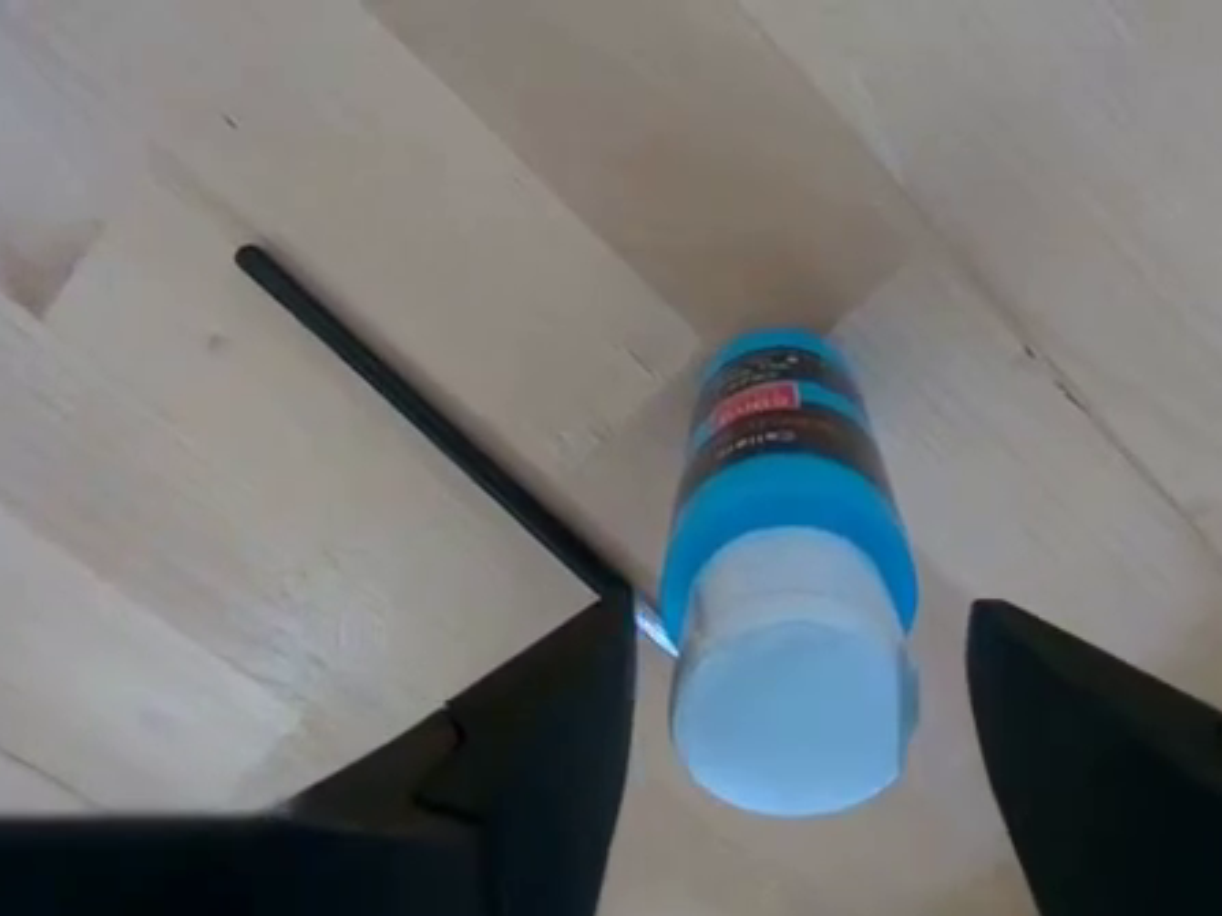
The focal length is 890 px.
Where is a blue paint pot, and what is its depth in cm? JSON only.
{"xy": [788, 572], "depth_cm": 10.0}
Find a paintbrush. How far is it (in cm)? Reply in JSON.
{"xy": [430, 425], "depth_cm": 18.5}
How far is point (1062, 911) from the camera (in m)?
0.083
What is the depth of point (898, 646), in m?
0.095
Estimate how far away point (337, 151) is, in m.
0.165
